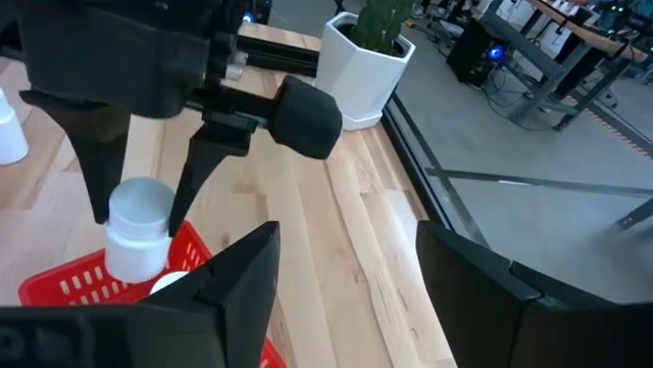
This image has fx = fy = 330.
The picture puts the bottle located at (x=141, y=198) at a depth of 19 cm.
The distance separating the red basket located at (x=78, y=284) from the fingertips is 24 cm.
The side-to-side move that centers the gripper on the bottle located at (x=141, y=198) is 12 cm to the left.
